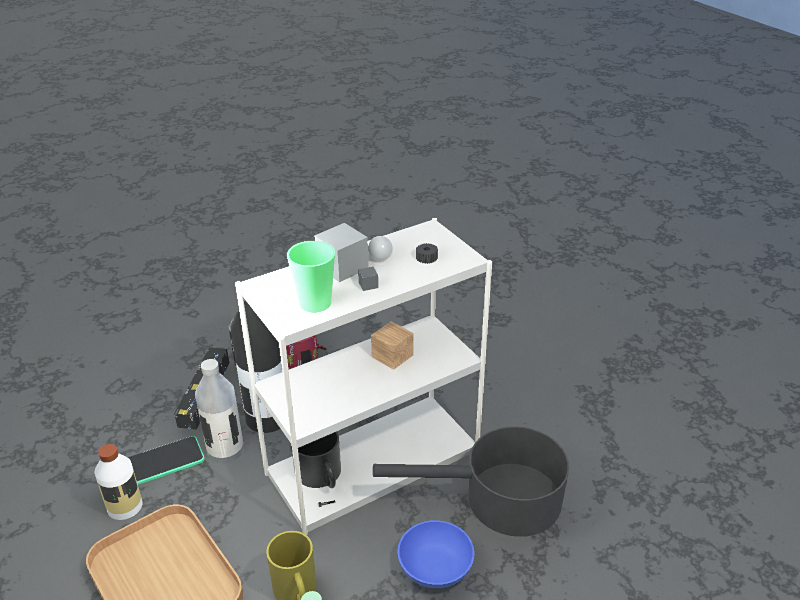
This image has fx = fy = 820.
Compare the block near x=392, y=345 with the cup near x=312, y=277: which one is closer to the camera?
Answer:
The cup.
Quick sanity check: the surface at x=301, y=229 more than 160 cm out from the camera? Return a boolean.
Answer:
True
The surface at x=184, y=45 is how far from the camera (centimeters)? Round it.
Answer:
343 cm.
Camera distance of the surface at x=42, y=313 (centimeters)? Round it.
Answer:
192 cm.
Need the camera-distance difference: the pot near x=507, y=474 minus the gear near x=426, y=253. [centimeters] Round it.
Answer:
21 cm.
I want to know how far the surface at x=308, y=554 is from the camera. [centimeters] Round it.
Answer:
131 cm.
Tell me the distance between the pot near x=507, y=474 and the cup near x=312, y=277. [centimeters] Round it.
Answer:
59 cm.
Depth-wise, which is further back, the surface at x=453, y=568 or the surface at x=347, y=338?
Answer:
The surface at x=347, y=338.
